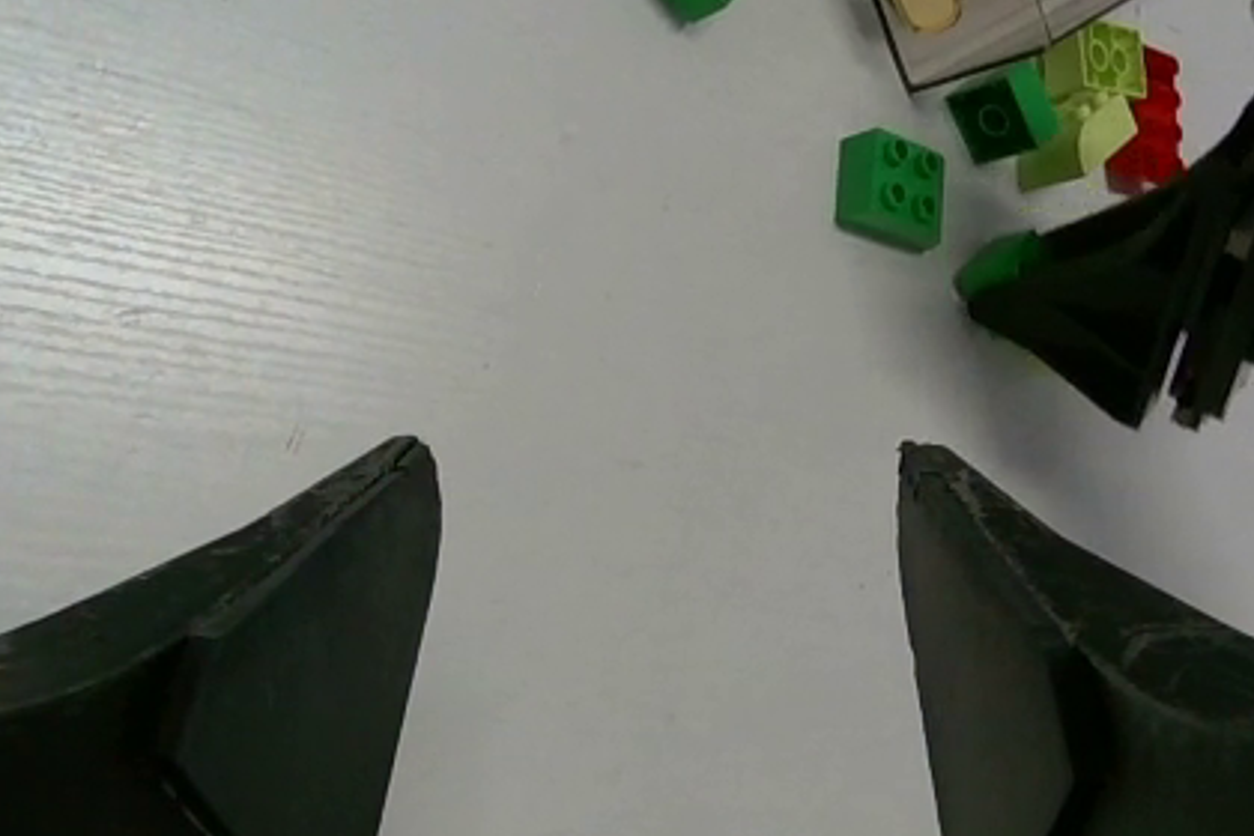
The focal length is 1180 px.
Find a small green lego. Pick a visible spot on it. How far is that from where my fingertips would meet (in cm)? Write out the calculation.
Where the fingertips would meet: pixel (664, 468), depth ≈ 14.9 cm
Small green lego: pixel (891, 177), depth ≈ 41.8 cm
Ahead = object depth - fingertip depth = 41.8 - 14.9 = 26.9 cm
Right of the fingertips ≈ 7.1 cm
Down from the fingertips ≈ -7.3 cm
Distance = √(ahead² + right² + down²) = √(26.9² + 7.1² + (-7.3)²) = 28.8 cm
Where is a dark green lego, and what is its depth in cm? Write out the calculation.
Location: (1004, 114)
Edge pixels: (962, 133), (1045, 98)
Size in pixels = √((1045 - 962)² + (133 - 98)²) = 90 px
Actual size ≈ 3.6 cm
Depth = focal length × actual size / size in pixels = 1180 × 3.6 / 90 = 47.2 cm
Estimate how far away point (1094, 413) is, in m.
0.509
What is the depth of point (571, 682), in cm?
34.0
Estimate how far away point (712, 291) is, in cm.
38.7
